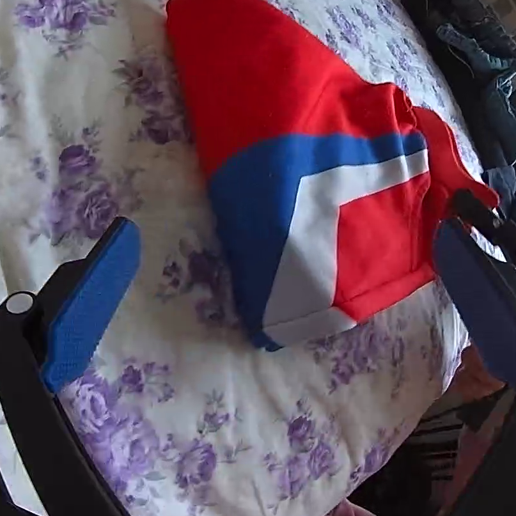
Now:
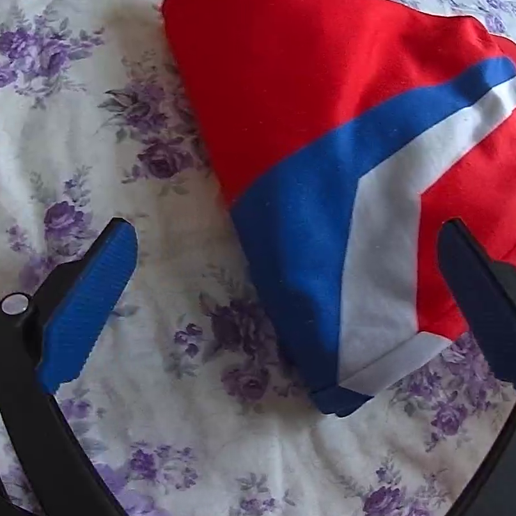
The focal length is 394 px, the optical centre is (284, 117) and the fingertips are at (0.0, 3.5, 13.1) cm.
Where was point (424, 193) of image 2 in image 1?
[341, 206]
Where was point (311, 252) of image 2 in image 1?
[264, 225]
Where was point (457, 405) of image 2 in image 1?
[347, 363]
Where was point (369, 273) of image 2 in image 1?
[302, 251]
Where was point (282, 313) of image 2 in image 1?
[238, 266]
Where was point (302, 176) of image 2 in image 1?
[260, 168]
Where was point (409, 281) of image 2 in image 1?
[331, 266]
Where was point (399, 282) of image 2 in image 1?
[323, 265]
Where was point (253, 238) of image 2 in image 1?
[222, 206]
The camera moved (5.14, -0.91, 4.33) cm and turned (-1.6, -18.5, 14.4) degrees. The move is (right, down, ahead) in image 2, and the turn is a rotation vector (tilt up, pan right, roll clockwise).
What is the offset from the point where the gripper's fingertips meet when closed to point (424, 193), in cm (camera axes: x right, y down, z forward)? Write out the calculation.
Same point in image 1: (341, 206)
Lens distortion: small
Corrected for the turn = (341, 206) rotated by (1.6, 18.5, -14.4) degrees = (503, 168)
Parallax in x = 503 − 424 = 79 px
Pixels from centre = 503 − 284 = 219 px
Depth = (focal length × move right − pixels from centre × move ahead) ÷ parallax = (394 × 5.14 − 219 × 4.33) ÷ 79 = (2025.16 − 948.27) ÷ 79 = 1076.89 ÷ 79 = 13.6 cm
Right of the camera ≈ 5.2 cm
Down from the camera ≈ 2.8 cm
From the fingertips = (right, down, depth) − fingertips = (5.2, 2.8, 13.6) − (0.0, 3.5, 13.1) = (5.2, -0.7, 0.5) cm
Would the fingertips close on that exact spot? no
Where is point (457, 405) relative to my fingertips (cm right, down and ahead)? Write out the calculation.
Same point in image 1: (347, 363)
Lens distortion: too large to triangulate
Estimated depth ≈ 12.1 cm
Right of the camera ≈ 7.3 cm
Down from the camera ≈ 12.2 cm
From the fingertips = (right, down, depth) − fingertips = (7.3, 12.2, 12.1) − (0.0, 3.5, 13.1) = (7.3, 8.7, -1.0) cm
Would the fingertips close on that exact spot? no
